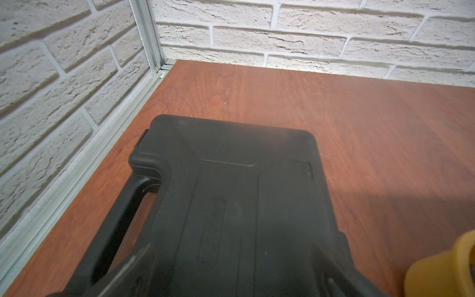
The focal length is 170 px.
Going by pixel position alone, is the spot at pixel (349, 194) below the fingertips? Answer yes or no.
no

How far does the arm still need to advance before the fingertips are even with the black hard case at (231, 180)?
approximately 2.2 inches

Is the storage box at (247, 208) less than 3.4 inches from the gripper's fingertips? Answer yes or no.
yes

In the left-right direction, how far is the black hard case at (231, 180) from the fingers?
left: 0.1 inches

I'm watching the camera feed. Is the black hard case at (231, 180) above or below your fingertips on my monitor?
above

